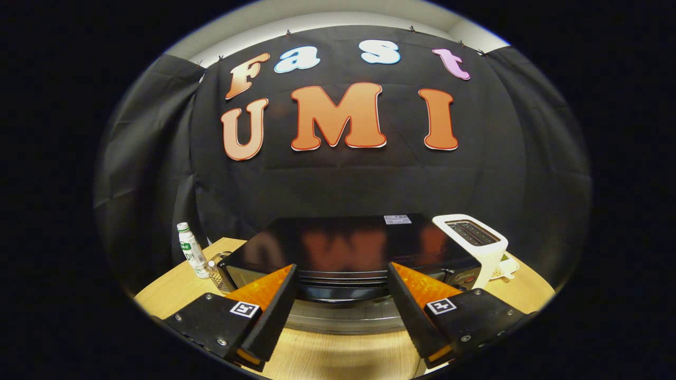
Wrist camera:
- Estimate how far the toaster oven seen at [343, 253] lies from the door handle seen at [340, 293] in the physical scene.
- The real-world distance between the door handle seen at [340, 293] and the toaster oven seen at [343, 253] is approximately 6.4 centimetres.
- What's the range from the camera to the toaster oven seen at [343, 253]?
- The photo places the toaster oven seen at [343, 253] at a depth of 19.2 centimetres.
- Next: the point at [377, 161] or the door handle seen at [340, 293], which is closer to the camera?
- Of the point at [377, 161] and the door handle seen at [340, 293], the camera is closer to the door handle seen at [340, 293].
- From the viewpoint of this shot, is the point at [316, 76] under 100 centimetres away?
- yes
